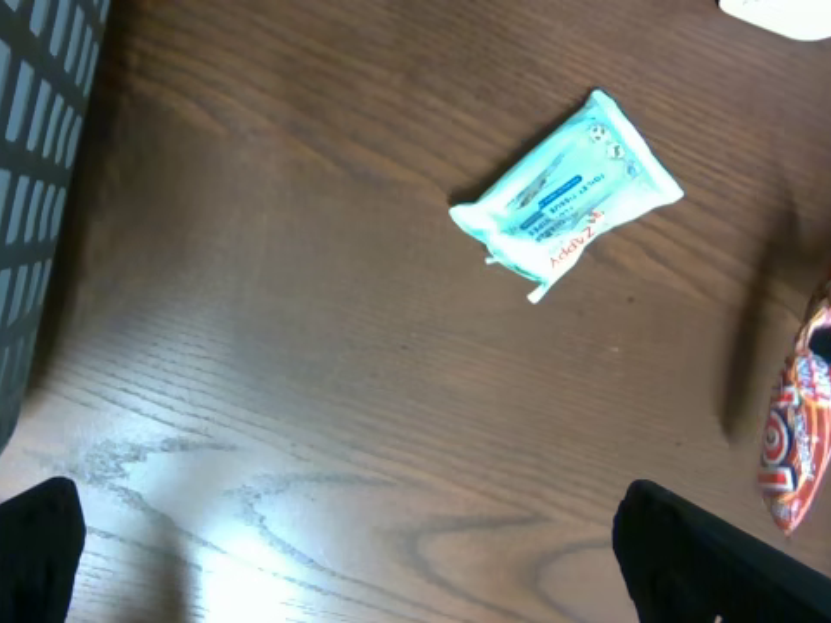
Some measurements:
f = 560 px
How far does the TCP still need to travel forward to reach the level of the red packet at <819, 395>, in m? Approximately 0.224 m
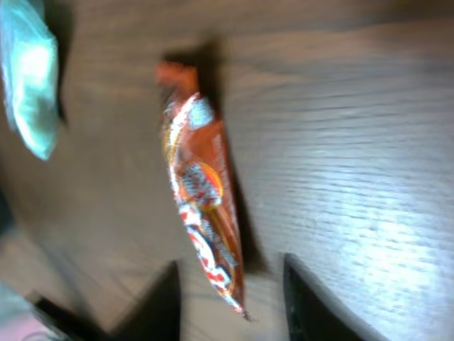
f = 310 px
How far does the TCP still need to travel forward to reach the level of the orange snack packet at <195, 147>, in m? Approximately 0.099 m
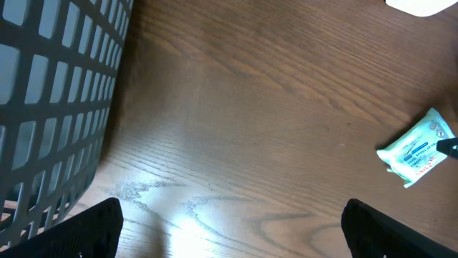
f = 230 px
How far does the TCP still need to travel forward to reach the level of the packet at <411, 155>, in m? Approximately 0.264 m
